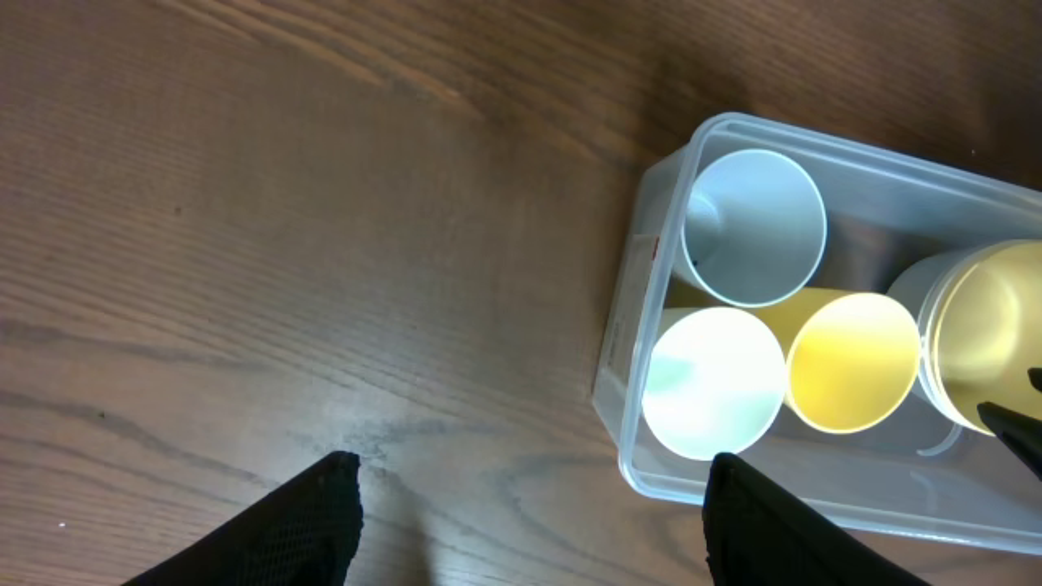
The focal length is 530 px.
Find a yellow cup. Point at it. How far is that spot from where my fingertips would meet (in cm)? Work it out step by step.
Where the fingertips would meet: pixel (523, 480), depth ≈ 9.5 cm
Yellow cup: pixel (849, 332), depth ≈ 28.1 cm
Ahead = object depth − fingertip depth = 28.1 − 9.5 = 18.6 cm
Right of the fingertips ≈ 17.2 cm
Down from the fingertips ≈ -1.3 cm
Total distance = √(ahead² + right² + down²) = √(18.6² + 17.2² + (-1.3)²) = 25.4 cm
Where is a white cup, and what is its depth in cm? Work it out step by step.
Pixel: (718, 375)
Edge pixels: (700, 460), (732, 309)
Size in the image = √((732 − 700)² + (460 − 309)²) = 154 px
Physical size ≈ 7.7 cm
Depth = focal length × physical size / size in the image = 530 × 7.7 / 154 = 26.5 cm
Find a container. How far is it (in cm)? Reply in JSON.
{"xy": [914, 209], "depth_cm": 31.2}
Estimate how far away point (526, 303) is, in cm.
33.6
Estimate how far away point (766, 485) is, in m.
0.079
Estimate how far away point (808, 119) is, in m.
0.352
